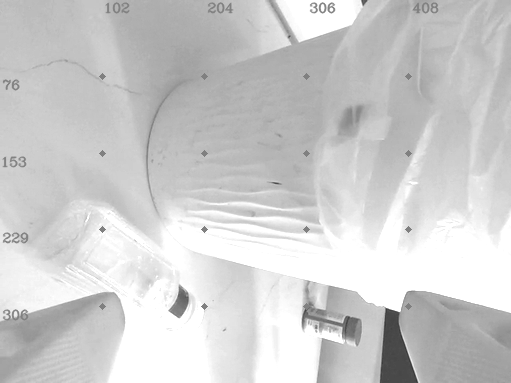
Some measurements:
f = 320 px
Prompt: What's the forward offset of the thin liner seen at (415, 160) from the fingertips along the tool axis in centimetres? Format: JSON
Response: {"answer_cm": 7.8}

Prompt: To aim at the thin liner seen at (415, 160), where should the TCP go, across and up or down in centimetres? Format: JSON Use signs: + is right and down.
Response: {"right_cm": 7.7, "down_cm": -1.9}

